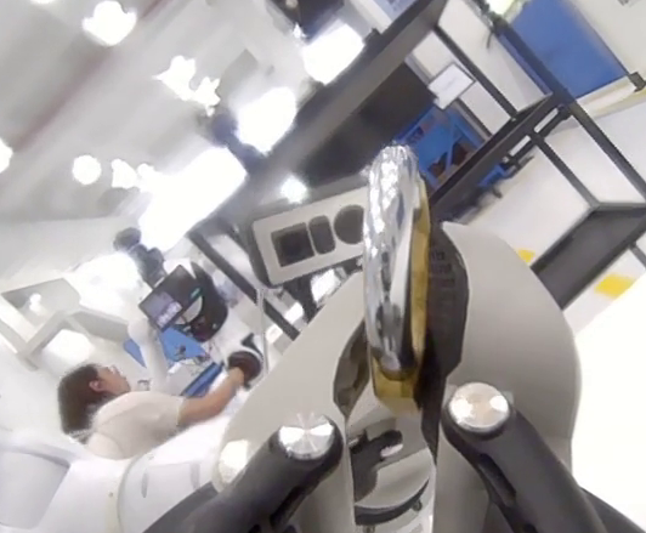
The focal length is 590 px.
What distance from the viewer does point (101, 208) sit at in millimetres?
6140

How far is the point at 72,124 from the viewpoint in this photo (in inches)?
229.08

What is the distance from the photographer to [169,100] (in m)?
5.766

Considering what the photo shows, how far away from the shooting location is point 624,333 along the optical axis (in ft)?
1.774

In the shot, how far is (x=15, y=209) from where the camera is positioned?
600.5cm

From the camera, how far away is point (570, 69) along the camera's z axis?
172.17 inches

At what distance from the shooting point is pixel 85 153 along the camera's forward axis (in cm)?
589.0

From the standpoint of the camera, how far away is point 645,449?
39.5 cm

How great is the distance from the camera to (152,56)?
5.644 m

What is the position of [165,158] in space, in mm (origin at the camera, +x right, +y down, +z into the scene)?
(-1515, -1024, 5964)
